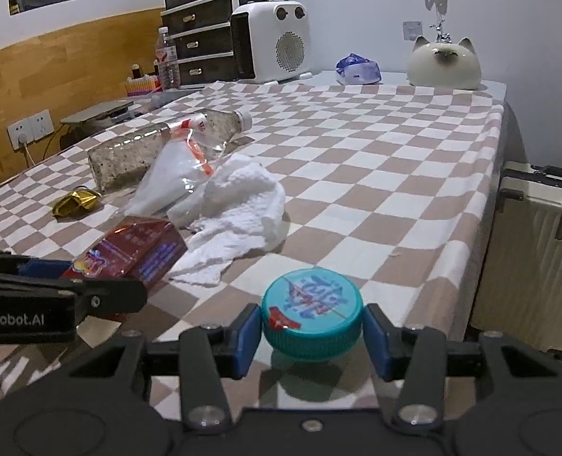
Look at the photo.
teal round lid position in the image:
(x=312, y=312)
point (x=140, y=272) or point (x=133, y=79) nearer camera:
point (x=140, y=272)
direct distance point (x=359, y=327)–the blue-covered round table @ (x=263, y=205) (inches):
No blue-covered round table in this image.
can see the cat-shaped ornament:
Yes.
